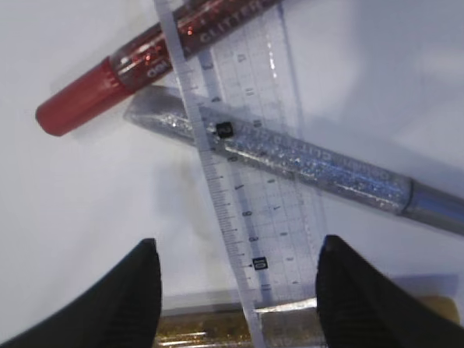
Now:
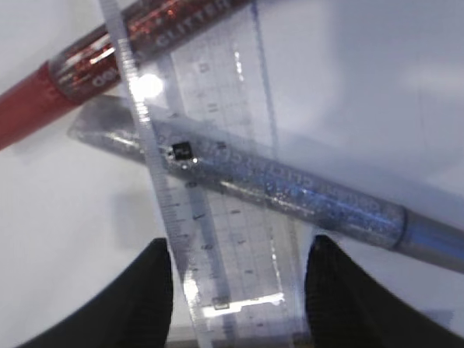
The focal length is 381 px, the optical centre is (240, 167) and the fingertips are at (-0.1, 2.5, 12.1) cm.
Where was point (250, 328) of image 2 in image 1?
[286, 285]
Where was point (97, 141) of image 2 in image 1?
[148, 122]
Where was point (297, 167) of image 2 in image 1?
[318, 144]
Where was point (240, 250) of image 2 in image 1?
[275, 215]
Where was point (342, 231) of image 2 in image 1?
[357, 199]
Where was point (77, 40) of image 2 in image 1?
[134, 38]
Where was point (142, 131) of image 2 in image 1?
[191, 112]
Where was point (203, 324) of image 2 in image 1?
[245, 283]
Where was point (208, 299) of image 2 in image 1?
[248, 260]
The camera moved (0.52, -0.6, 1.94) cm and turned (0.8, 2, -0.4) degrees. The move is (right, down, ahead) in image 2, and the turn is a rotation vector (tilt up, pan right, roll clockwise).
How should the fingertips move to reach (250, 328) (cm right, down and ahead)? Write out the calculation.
In image 1: (286, 285)
Lens distortion: small
Without the rotation = (286, 285) rotated by (-0.8, -2, 0.4) degrees = (272, 291)
Shift in y = 291 − 328 = -37 px
Pixels from centre = 291 − 167 = 124 px
Depth = (focal length × move down − pixels from centre × move ahead) / shift = (381 × (-0.6) − 124 × 1.94) / (-37) = (-228.6 − 240.56) / (-37) = -469.16 / (-37) = 12.7 cm
Right of the camera = (x − centre x) × depth / focal length = (250 − 240) × 12.7 / 381 = 0.3 cm
Down from the camera = (y − centre y) × depth / focal length = (328 − 167) × 12.7 / 381 = 5.4 cm
From the fingertips = (right, down, depth) − fingertips = (0.3, 5.4, 12.7) − (-0.1, 2.5, 12.1) = (0.4, 2.9, 0.6) cm
If I closed now, would that point be between the fingertips? no
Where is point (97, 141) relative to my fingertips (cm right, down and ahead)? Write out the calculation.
In image 1: (148, 122)
Lens distortion: small
Without the rotation = (148, 122) rotated by (-0.8, -2, 0.4) degrees = (134, 126)
Shift in x = 134 − 97 = 37 px
Pixels from centre = 134 − 240 = -106 px
Depth = (focal length × move right − pixels from centre × move ahead) / shift = (381 × 0.52 − (-106) × 1.94) / 37 = (198.12 − (-205.64)) / 37 = 403.76 / 37 = 10.9 cm
Right of the camera = (x − centre x) × depth / focal length = (97 − 240) × 10.9 / 381 = -4.1 cm
Down from the camera = (y − centre y) × depth / focal length = (141 − 167) × 10.9 / 381 = -0.7 cm
From the fingertips = (right, down, depth) − fingertips = (-4.1, -0.7, 10.9) − (-0.1, 2.5, 12.1) = (-4.0, -3.2, -1.2) cm
If I closed now, would that point be between the fingertips? no
